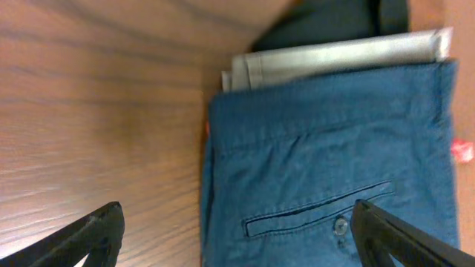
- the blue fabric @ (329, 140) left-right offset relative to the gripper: 7 cm right
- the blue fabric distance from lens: 19 cm
